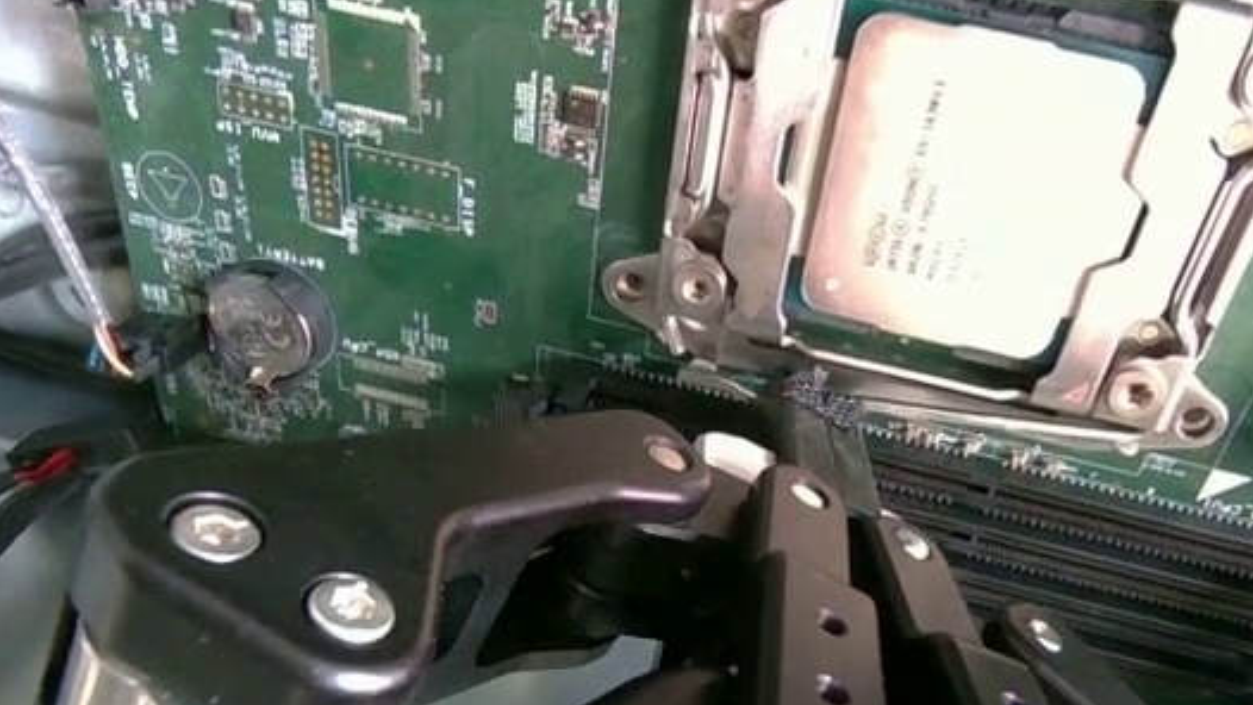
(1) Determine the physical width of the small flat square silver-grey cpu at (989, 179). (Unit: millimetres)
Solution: ~43 mm
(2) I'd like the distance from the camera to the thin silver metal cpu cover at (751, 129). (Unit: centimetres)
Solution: ~13.3 cm
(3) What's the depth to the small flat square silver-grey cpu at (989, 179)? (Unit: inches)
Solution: ~5.1 in
